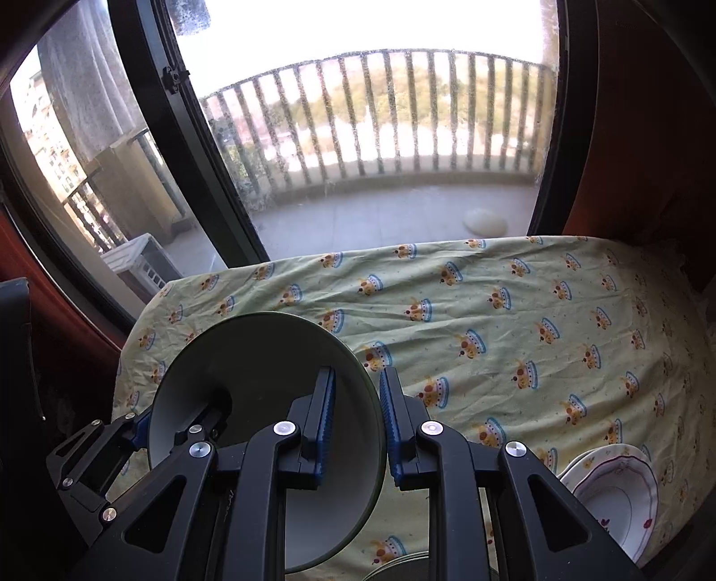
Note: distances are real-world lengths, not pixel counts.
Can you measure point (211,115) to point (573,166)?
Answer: 75.6cm
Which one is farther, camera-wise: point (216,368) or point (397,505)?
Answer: point (397,505)
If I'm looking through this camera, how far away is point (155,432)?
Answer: 10.7cm
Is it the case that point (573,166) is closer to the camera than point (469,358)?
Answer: no
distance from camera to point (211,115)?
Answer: 39.1cm
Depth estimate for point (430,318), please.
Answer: 34.7cm
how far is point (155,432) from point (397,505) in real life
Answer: 23.2cm
